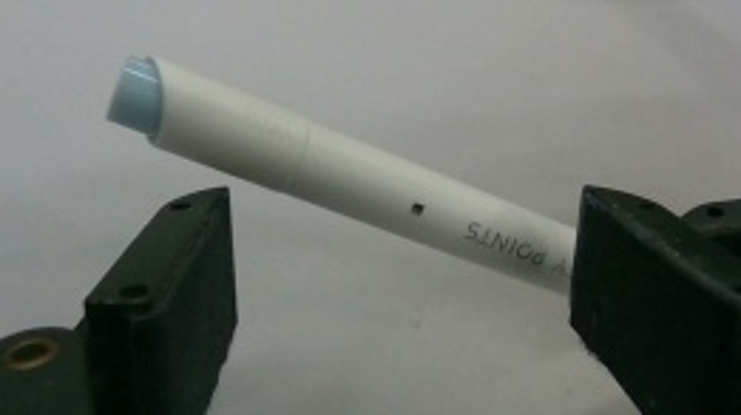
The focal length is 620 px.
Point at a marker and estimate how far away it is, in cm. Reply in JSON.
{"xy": [350, 189], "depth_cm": 10.4}
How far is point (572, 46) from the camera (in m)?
0.310
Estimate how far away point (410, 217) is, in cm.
10.4
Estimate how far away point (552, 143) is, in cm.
24.9
